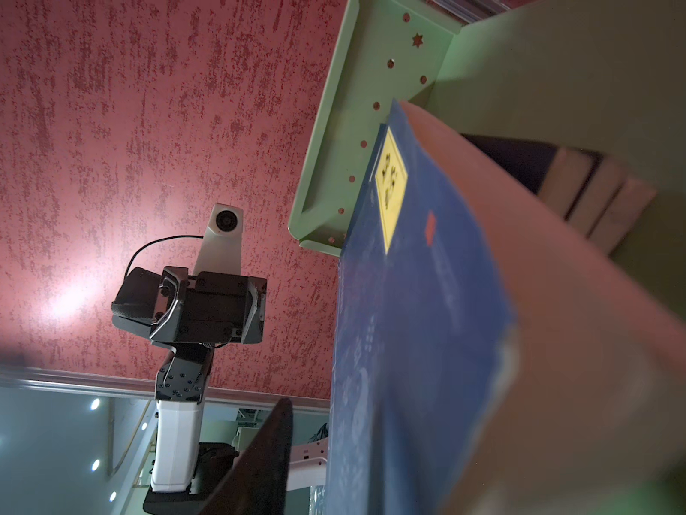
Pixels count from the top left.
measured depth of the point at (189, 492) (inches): 18
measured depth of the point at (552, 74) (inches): 5
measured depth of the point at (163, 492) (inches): 18
